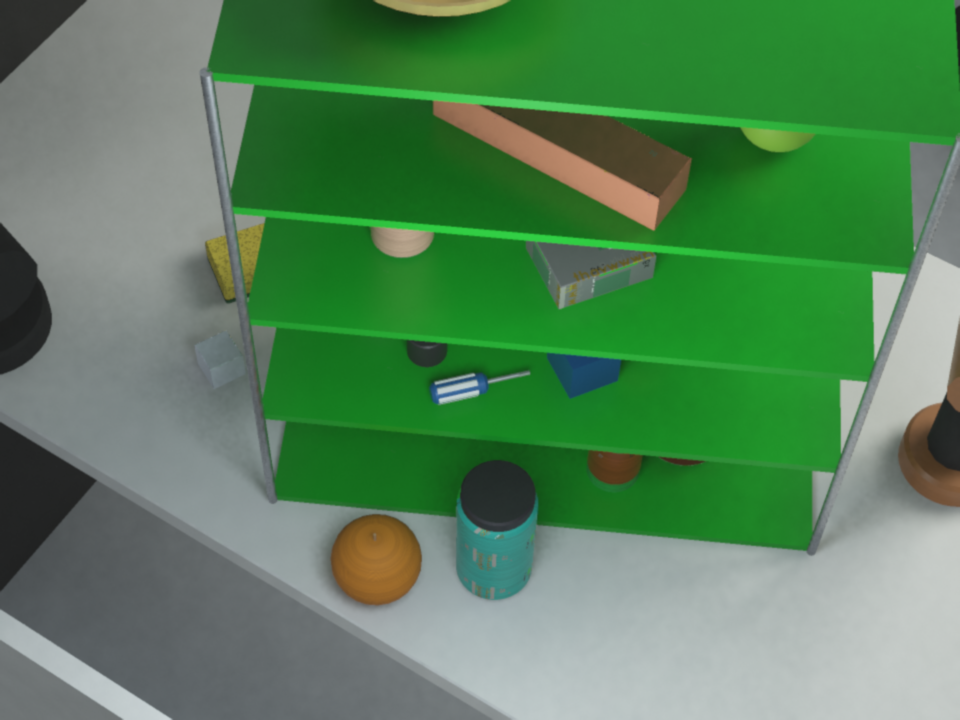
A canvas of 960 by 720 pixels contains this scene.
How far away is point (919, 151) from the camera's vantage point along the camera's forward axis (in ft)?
10.147

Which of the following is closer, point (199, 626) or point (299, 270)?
point (299, 270)

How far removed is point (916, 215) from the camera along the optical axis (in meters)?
3.018

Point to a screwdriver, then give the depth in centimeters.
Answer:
[464, 386], 162.1 centimeters

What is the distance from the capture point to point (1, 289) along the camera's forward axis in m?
1.744

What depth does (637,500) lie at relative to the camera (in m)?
1.753

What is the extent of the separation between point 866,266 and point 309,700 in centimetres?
139.3

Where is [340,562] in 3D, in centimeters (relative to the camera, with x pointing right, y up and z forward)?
(-12.5, -18.2, 165.3)

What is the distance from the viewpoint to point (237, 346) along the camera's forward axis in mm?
1851

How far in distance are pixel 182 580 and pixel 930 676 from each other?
1.274 meters

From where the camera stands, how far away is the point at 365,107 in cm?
143.3

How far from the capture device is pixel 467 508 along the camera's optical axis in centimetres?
158.9

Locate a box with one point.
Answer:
[583, 154]

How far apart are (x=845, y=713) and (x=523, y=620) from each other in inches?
11.84

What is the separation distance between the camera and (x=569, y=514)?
68.63 inches

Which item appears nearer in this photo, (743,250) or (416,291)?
(743,250)

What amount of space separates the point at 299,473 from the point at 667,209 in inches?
21.47

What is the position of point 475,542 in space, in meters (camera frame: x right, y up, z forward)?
(-0.004, -0.160, 1.612)

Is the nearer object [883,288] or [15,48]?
[883,288]
